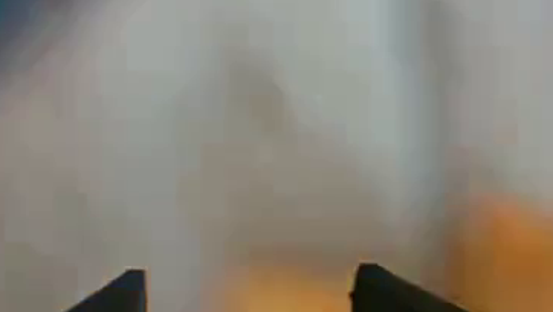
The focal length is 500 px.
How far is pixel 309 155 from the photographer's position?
0.161 meters

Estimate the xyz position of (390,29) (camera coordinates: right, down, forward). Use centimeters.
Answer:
(3.4, -3.8, 16.3)

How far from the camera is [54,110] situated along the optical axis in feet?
0.489

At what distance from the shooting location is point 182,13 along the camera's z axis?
0.154 metres

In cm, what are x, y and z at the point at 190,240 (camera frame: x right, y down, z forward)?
(-2.8, 2.7, 15.6)

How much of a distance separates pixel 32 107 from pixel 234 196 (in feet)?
0.228

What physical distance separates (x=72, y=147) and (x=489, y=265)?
140 millimetres

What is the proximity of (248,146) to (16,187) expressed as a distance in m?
0.076

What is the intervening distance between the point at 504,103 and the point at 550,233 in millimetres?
45

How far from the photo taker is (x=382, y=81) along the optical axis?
0.163 metres

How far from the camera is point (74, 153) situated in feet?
0.494

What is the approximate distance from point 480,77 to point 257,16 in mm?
72

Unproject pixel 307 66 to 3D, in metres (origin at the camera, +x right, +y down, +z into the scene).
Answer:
(0.009, -0.027, 0.160)

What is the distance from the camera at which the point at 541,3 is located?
169 millimetres

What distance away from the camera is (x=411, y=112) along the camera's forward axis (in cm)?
16.5

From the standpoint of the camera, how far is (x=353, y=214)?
16.3 centimetres

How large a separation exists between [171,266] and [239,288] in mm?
23

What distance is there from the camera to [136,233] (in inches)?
6.05
